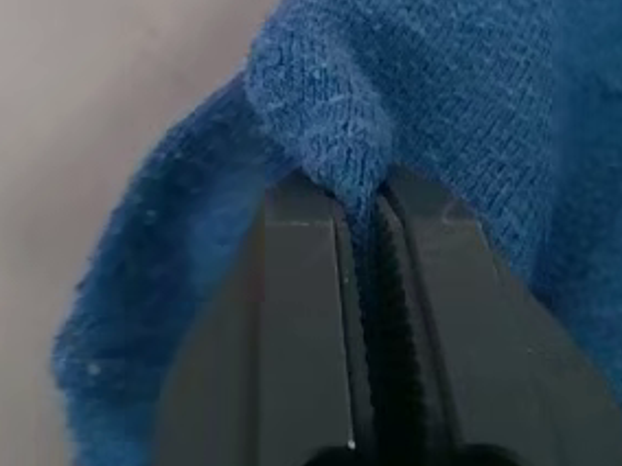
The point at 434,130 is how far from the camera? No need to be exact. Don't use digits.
Twelve centimetres
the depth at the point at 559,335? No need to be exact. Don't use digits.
Seven centimetres
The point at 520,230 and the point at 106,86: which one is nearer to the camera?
The point at 520,230
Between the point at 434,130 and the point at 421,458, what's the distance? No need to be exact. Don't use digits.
Six centimetres
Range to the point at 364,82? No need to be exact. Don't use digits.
Eleven centimetres
